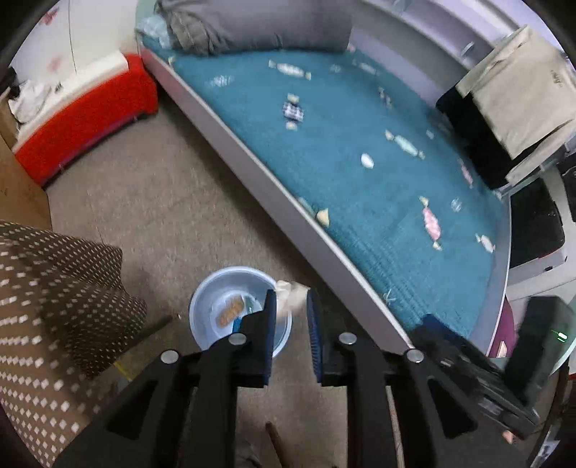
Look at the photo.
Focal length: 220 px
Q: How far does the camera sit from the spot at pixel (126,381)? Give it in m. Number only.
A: 0.507
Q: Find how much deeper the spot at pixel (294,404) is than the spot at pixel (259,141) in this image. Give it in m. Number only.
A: 0.184
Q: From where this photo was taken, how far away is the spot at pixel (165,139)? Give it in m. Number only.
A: 0.875
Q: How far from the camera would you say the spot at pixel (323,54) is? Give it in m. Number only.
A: 0.797
